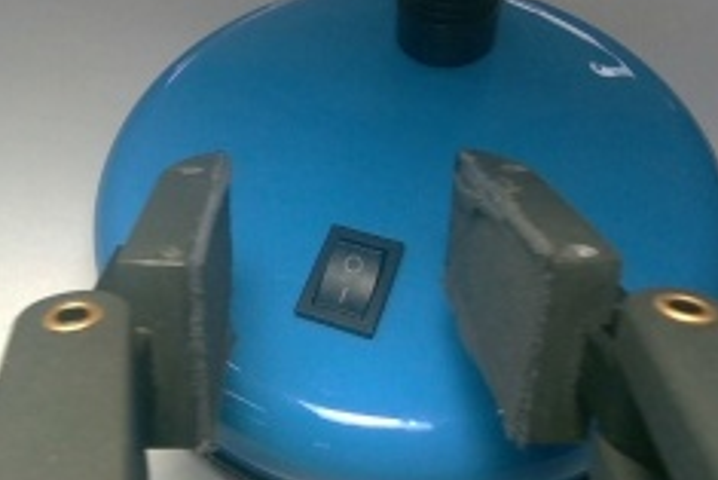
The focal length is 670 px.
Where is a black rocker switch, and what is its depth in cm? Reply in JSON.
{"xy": [349, 282], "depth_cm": 12.4}
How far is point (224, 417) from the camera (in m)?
0.119
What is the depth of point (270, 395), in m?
0.117
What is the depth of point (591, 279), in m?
0.073
